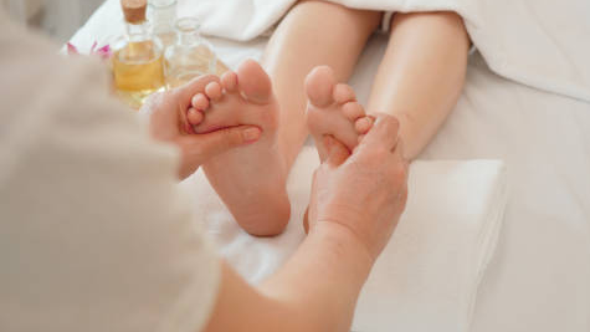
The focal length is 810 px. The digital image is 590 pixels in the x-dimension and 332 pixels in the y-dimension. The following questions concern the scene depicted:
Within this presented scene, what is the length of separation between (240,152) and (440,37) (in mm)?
445

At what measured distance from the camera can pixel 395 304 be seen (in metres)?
1.00

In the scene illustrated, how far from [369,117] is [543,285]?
32cm

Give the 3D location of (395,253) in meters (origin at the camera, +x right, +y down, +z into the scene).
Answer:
(0.13, 0.11, 1.05)

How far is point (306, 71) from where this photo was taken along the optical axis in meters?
1.27

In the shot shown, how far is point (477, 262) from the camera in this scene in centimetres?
104

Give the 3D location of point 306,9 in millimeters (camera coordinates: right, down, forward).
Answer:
(19, -261, 1353)

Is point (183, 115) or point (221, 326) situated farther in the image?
point (183, 115)

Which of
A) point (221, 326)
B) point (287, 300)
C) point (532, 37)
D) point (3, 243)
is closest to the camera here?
point (3, 243)

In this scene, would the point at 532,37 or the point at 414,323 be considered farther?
the point at 532,37

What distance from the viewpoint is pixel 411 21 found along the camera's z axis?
134cm

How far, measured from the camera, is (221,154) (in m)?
1.04

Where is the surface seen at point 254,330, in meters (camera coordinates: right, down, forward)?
(-0.03, 0.12, 0.61)

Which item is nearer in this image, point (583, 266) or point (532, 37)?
point (583, 266)

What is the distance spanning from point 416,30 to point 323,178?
43 cm

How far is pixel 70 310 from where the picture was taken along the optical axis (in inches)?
17.7

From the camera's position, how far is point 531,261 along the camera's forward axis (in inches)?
43.1

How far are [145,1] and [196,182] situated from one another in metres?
0.31

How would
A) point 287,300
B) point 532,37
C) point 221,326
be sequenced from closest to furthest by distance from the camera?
point 221,326, point 287,300, point 532,37

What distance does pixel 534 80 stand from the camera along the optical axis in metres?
1.34

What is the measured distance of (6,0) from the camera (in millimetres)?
2206

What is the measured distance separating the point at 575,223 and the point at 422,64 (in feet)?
1.09

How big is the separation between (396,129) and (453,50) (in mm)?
332
